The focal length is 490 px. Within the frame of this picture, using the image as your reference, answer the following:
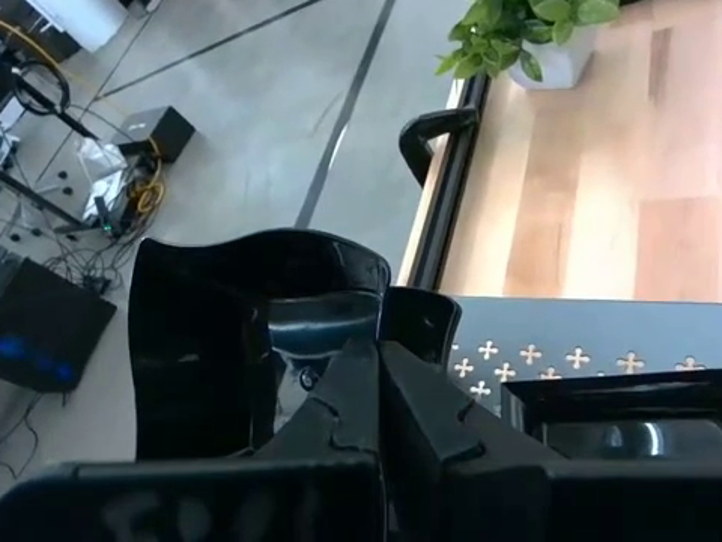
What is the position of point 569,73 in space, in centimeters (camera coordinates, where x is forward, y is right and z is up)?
(43.0, 18.0, 17.1)

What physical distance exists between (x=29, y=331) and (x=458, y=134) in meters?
2.240

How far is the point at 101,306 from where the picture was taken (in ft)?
7.719

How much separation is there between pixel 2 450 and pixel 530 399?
279.4 centimetres

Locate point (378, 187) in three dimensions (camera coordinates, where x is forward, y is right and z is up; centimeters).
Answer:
(177.5, 5.9, 30.2)

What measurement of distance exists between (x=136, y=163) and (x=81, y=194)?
0.493 metres

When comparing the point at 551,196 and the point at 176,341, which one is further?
the point at 551,196

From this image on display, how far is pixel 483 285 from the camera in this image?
0.386 metres

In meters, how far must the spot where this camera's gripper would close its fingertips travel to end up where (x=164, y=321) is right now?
0.080

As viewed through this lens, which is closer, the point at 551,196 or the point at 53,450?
the point at 551,196

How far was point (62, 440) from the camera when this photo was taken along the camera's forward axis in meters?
2.021

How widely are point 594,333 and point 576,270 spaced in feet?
0.578

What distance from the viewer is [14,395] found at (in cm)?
242.0

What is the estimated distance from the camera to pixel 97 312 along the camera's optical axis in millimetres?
2329

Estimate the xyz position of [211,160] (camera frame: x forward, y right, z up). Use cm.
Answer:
(256.8, -80.3, 59.1)

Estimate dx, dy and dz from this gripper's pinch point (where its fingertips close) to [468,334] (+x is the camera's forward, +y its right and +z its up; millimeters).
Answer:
(113, 43, -9)

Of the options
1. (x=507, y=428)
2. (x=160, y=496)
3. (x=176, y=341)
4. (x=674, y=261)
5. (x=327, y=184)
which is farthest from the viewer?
(x=327, y=184)

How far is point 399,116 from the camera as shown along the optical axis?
1.940 m

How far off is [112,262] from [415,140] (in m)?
2.471

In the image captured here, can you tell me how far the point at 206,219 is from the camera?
2.281 meters

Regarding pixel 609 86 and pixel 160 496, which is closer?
pixel 160 496

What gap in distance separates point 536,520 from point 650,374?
0.518 ft

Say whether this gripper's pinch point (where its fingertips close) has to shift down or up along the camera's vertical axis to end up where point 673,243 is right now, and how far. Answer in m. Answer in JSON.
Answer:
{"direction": "up", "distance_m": 0.039}

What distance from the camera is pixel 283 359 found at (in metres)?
0.153

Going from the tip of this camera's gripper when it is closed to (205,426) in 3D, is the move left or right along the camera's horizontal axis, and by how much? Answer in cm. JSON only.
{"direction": "left", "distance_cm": 5.6}

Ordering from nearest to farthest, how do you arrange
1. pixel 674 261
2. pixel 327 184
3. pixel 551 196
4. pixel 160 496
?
pixel 160 496 < pixel 674 261 < pixel 551 196 < pixel 327 184

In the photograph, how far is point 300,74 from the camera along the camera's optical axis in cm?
255.2
